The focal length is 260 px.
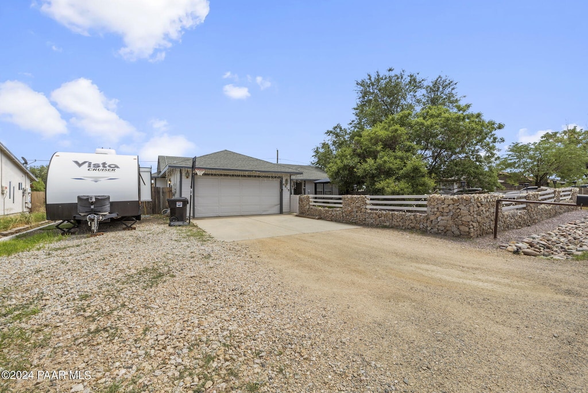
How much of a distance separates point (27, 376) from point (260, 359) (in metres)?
1.88

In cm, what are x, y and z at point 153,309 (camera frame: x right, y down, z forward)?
(-172, 138, 315)

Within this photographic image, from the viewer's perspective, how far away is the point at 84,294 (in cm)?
350

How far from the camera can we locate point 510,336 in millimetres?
2689

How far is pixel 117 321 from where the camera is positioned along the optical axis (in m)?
2.87

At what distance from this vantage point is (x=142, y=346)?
2.46 meters

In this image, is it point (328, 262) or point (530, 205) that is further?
point (530, 205)

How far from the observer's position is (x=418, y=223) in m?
9.04

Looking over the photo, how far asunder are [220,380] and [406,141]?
14.7 m

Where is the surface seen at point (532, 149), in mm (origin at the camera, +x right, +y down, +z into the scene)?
(18966, -3706, 20422)

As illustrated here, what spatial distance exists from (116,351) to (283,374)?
62.4 inches

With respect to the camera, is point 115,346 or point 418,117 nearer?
point 115,346

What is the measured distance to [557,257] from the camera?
19.3ft

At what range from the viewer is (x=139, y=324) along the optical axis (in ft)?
9.21

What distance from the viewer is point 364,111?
19.3 m

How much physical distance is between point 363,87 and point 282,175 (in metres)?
12.1

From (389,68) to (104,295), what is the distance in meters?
24.0

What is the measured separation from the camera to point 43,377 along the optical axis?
208cm

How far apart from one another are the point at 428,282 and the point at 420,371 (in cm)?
247

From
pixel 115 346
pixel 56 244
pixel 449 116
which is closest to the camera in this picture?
pixel 115 346

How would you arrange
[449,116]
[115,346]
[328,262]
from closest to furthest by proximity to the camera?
[115,346] < [328,262] < [449,116]

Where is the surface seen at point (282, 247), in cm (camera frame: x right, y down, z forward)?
(-31, 137, 685)

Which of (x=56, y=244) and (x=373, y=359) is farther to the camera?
(x=56, y=244)
